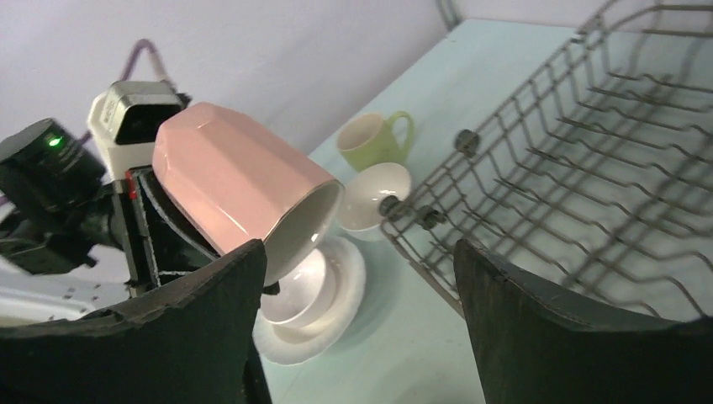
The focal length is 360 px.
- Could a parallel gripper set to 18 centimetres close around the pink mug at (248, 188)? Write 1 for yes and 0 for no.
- 1
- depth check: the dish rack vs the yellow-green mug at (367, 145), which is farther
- It would be the yellow-green mug.
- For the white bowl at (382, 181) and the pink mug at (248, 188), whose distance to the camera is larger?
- It would be the white bowl.
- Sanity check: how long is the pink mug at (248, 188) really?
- Around 12.1 centimetres, longest side.
